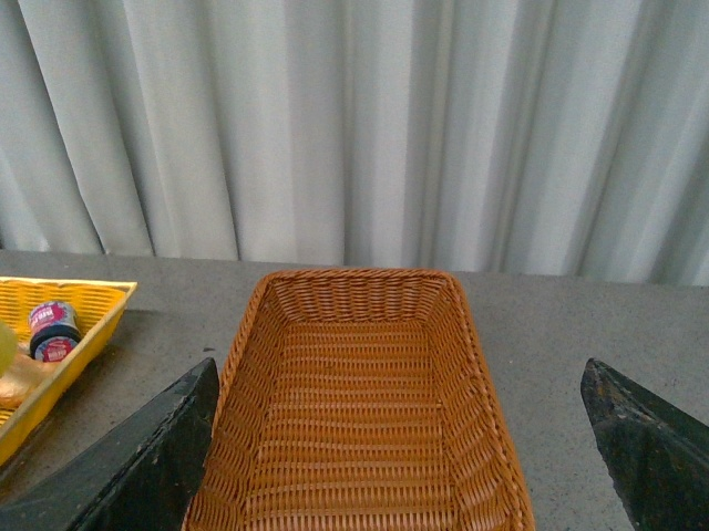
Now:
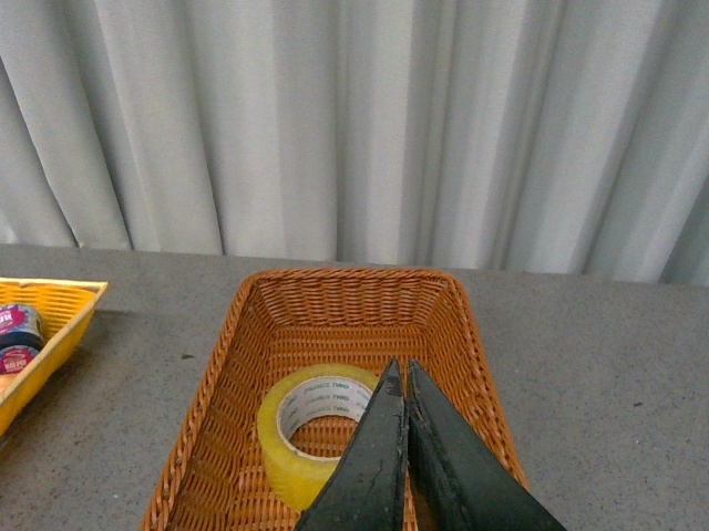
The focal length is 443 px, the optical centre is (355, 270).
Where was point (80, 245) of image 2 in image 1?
[106, 252]
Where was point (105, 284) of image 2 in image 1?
[135, 284]
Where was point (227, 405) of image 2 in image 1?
[247, 387]
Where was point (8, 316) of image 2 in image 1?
[49, 312]
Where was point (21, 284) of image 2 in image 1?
[59, 285]
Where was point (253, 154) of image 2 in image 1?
[267, 166]
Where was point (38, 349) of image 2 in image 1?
[76, 340]
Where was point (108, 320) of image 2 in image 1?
[135, 318]
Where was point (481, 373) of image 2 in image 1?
[476, 358]
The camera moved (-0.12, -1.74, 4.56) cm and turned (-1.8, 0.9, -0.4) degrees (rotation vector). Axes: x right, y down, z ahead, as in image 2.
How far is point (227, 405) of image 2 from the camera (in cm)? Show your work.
Same point in image 1: (247, 387)
Lens distortion: small
Corrected for the turn = (247, 387) rotated by (1.8, -0.9, 0.4) degrees = (240, 372)
Parallax in y = 372 - 405 = -33 px
Pixels from centre = 372 - 270 = 102 px
Depth = (focal length * move down - pixels from centre * move ahead) / parallax = (443 * (-1.74) - 102 * 4.56) / (-33) = (-770.82 - 465.12) / (-33) = -1235.94 / (-33) = 37.5 cm
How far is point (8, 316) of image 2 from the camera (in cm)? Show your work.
Same point in image 1: (49, 312)
Lens distortion: small
Corrected for the turn = (49, 312) rotated by (1.8, -0.9, 0.4) degrees = (39, 296)
Parallax in x = 39 - 8 = 31 px
Pixels from centre = 39 - 355 = -316 px
Depth = (focal length * move right - pixels from centre * move ahead) / parallax = (443 * (-0.12) - (-316) * 4.56) / 31 = (-53.16 - (-1440.96)) / 31 = 1387.8 / 31 = 44.8 cm
